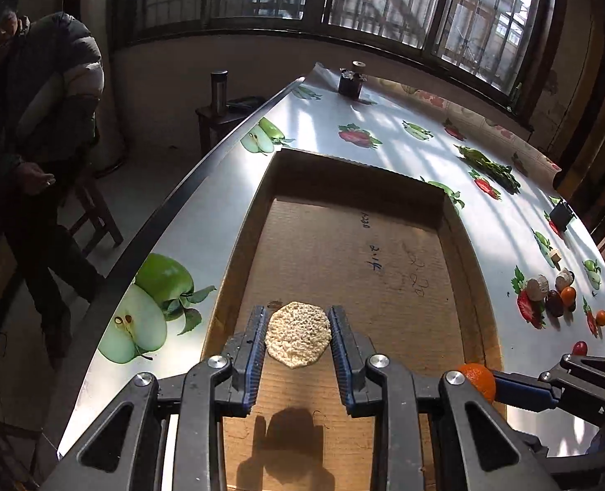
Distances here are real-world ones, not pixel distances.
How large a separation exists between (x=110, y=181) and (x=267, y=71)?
1.207 m

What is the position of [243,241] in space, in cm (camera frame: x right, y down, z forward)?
(-4.3, -0.3, 18.0)

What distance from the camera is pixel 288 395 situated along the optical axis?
0.141 metres

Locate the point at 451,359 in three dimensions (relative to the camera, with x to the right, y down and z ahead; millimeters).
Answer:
(123, 94, 168)

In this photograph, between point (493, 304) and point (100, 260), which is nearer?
point (493, 304)

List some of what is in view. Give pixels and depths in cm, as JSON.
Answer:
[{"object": "table", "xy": [200, 232], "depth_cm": 19.7}]

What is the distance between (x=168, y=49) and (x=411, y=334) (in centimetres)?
170.3

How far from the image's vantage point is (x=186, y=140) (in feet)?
4.854

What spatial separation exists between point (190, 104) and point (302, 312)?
1615mm

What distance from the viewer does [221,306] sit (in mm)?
143

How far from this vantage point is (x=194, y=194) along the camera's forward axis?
20.7 cm

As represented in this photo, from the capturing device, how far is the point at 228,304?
0.155m

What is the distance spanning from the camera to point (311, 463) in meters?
0.113

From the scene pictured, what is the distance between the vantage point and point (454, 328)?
0.188 m

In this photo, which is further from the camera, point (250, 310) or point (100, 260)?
point (100, 260)

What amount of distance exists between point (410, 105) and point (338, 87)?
0.663 ft

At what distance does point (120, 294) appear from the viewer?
0.480 feet
